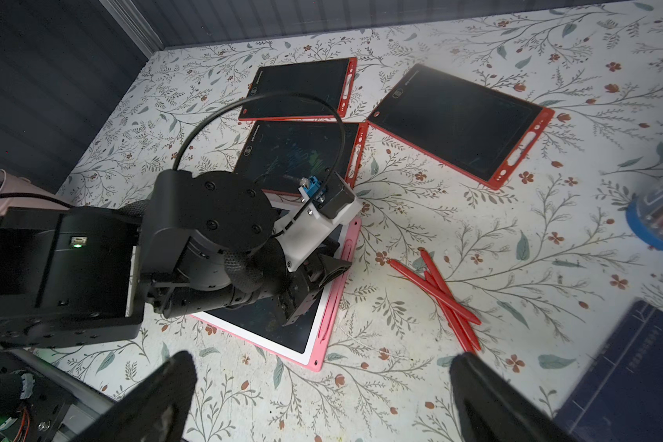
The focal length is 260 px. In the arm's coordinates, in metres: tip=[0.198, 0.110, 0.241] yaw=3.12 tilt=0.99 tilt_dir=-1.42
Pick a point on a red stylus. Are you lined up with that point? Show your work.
Red stylus: pixel (410, 275)
Where the gripper would land if lowered vertically: (381, 373)
Gap right in the image ≈ 0.045 m
Gap up in the image ≈ 0.096 m
Image right, in the arm's axes = (cos(yaw), sin(yaw)) = (cos(3.12), sin(3.12)) = (-1.000, 0.022)
Image up, in the arm's axes = (-sin(yaw), cos(yaw)) = (-0.022, -1.000)
Move = gap right * image right + gap up * image up = 0.045 * (-1.000, 0.022) + 0.096 * (-0.022, -1.000) = (-0.047, -0.095) m
New position = tip + move = (0.198, 0.110) + (-0.047, -0.095) = (0.151, 0.015) m
Distance to move = sqrt((-0.047)^2 + (-0.095)^2) = 0.106 m
Lined up (within 0.02 m)? 0.106 >= 0.02, so no
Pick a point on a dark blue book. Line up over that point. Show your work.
Dark blue book: pixel (641, 403)
Where the gripper would land if lowered vertically: (381, 373)
Gap right in the image ≈ 0.215 m
Gap up in the image ≈ -0.019 m
Image right, in the arm's axes = (cos(yaw), sin(yaw)) = (cos(3.12), sin(3.12)) = (-1.000, 0.022)
Image up, in the arm's axes = (-sin(yaw), cos(yaw)) = (-0.022, -1.000)
Move = gap right * image right + gap up * image up = 0.215 * (-1.000, 0.022) + (-0.019) * (-0.022, -1.000) = (-0.215, 0.024) m
New position = tip + move = (0.198, 0.110) + (-0.215, 0.024) = (-0.017, 0.134) m
Distance to move = sqrt((-0.215)^2 + 0.024^2) = 0.216 m
Lined up to begin with (within 0.02 m)? 0.216 >= 0.02, so no
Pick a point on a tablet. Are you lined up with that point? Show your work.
Tablet: pixel (473, 126)
Where the gripper would land if lowered vertically: (381, 373)
Gap right in the image ≈ 0.160 m
Gap up in the image ≈ 0.293 m
Image right, in the arm's axes = (cos(yaw), sin(yaw)) = (cos(3.12), sin(3.12)) = (-1.000, 0.022)
Image up, in the arm's axes = (-sin(yaw), cos(yaw)) = (-0.022, -1.000)
Move = gap right * image right + gap up * image up = 0.160 * (-1.000, 0.022) + 0.293 * (-0.022, -1.000) = (-0.166, -0.289) m
New position = tip + move = (0.198, 0.110) + (-0.166, -0.289) = (0.032, -0.179) m
Distance to move = sqrt((-0.166)^2 + (-0.289)^2) = 0.333 m
Lined up (within 0.02 m)? 0.333 >= 0.02, so no
